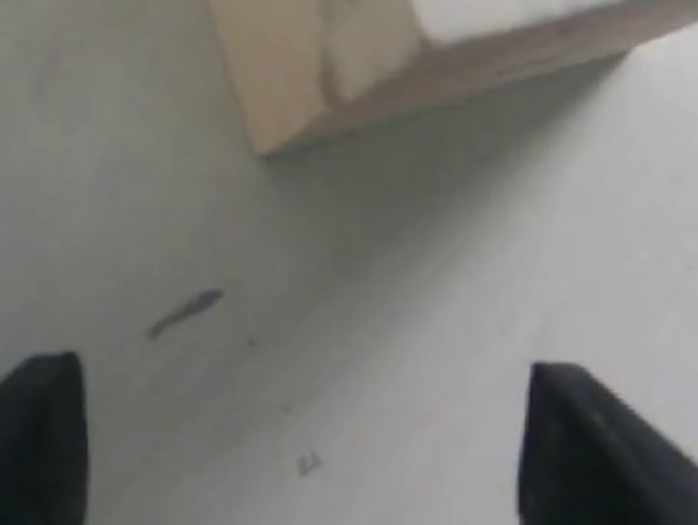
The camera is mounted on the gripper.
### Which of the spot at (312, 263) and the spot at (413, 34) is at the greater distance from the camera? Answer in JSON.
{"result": "spot at (312, 263)"}

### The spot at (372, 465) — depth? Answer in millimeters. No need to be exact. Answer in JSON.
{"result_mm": 167}

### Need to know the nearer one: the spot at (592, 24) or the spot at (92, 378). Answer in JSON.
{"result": "spot at (592, 24)"}

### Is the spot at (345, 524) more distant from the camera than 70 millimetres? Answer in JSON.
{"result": true}

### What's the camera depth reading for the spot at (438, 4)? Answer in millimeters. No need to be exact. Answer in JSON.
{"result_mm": 84}

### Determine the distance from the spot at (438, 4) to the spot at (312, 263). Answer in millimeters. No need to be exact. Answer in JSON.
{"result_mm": 85}

